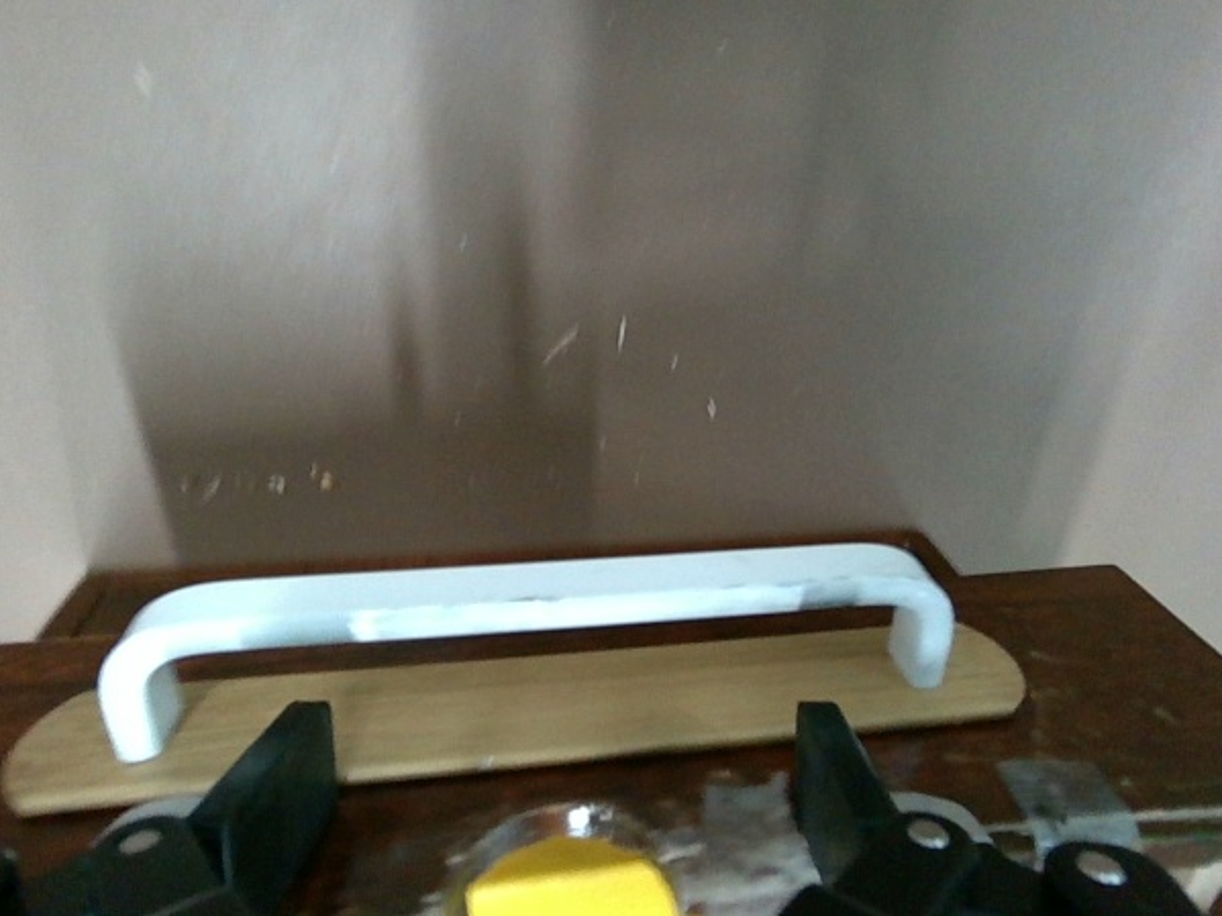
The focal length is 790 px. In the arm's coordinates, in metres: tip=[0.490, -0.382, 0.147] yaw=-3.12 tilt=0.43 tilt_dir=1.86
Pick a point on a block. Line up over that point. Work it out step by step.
Block: pixel (564, 886)
Spot straight below the gripper: (564, 734)
Offset right in the image ≈ -0.002 m
Offset up in the image ≈ 0.008 m (as if seen from straight overhead; perspective puts the point's pixel below the landing spot)
Image right, in the arm's axes = (cos(yaw), sin(yaw)) = (cos(-3.12), sin(-3.12)) = (-1.000, -0.022)
Image up, in the arm's axes = (-sin(yaw), cos(yaw)) = (0.022, -1.000)
Move = offset right × image right + offset up × image up = -0.002 × (-1.000, -0.022) + 0.008 × (0.022, -1.000) = (0.002, -0.008) m
New position = tip + move = (0.490, -0.382) + (0.002, -0.008) = (0.492, -0.390) m
Distance to move = √(0.002² + (-0.008)²) = 0.008 m
Lined up before the move (within 0.02 m)? 0.008 < 0.02, so yes
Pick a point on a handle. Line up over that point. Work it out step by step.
Handle: pixel (529, 598)
Spot straight below the gripper: (564, 734)
Offset right in the image ≈ -0.004 m
Offset up in the image ≈ 0.037 m
Image right, in the arm's axes = (cos(yaw), sin(yaw)) = (cos(-3.12), sin(-3.12)) = (-1.000, -0.022)
Image up, in the arm's axes = (-sin(yaw), cos(yaw)) = (0.022, -1.000)
Move = offset right × image right + offset up × image up = -0.004 × (-1.000, -0.022) + 0.037 × (0.022, -1.000) = (0.005, -0.037) m
New position = tip + move = (0.490, -0.382) + (0.005, -0.037) = (0.495, -0.419) m
Distance to move = √(0.005² + (-0.037)²) = 0.037 m
Lined up before the move (within 0.02 m)? 0.037 ≥ 0.02, so no
